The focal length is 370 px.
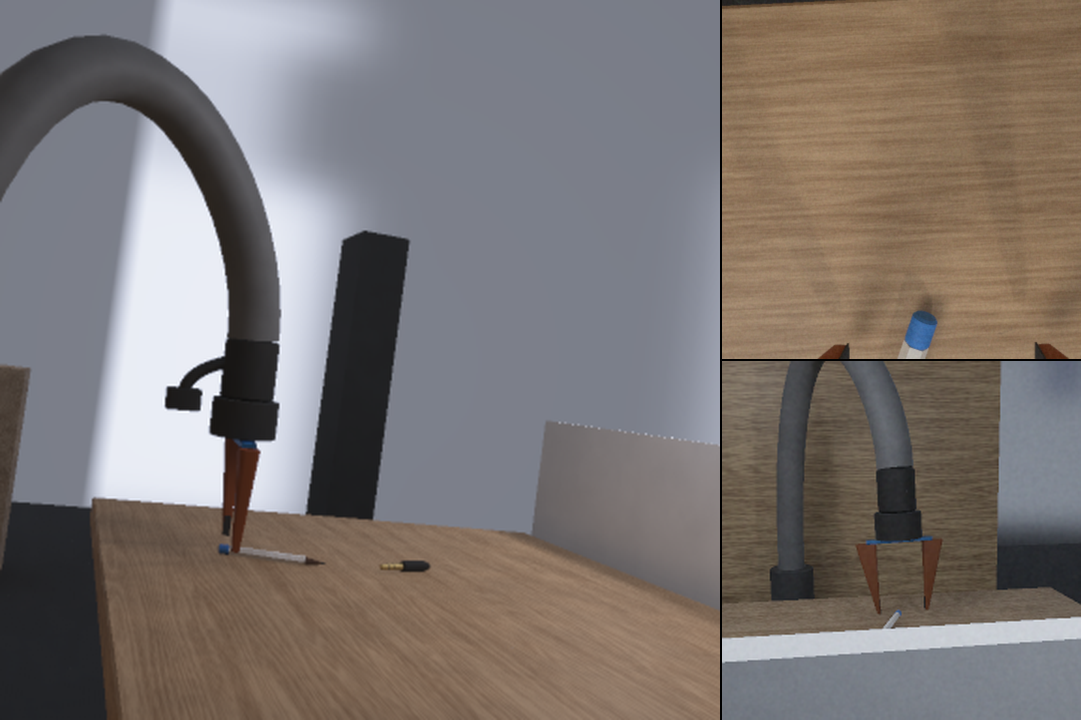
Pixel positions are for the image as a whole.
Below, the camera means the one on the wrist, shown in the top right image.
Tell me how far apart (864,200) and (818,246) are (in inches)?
1.01

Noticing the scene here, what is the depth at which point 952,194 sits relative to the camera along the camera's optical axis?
0.142 meters

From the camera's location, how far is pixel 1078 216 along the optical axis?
14.0 cm

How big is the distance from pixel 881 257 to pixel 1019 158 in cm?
6.6

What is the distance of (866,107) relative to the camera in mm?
143

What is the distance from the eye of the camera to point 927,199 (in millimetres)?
143

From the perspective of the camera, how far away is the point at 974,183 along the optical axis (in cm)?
14.1

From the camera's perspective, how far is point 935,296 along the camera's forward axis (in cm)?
14.4

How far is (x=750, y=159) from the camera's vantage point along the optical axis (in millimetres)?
146

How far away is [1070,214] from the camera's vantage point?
0.458 feet

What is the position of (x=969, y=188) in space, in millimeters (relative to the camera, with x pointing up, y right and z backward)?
(-3, 26, -142)

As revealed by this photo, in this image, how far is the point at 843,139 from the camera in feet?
0.471

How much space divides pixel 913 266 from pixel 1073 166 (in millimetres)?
73

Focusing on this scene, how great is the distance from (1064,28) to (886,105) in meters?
0.074

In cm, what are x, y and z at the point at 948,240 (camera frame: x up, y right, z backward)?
(-2.4, 1.8, -14.3)

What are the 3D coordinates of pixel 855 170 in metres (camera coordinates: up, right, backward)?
(0.003, -0.018, -0.144)

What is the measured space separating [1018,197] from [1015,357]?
6.3cm
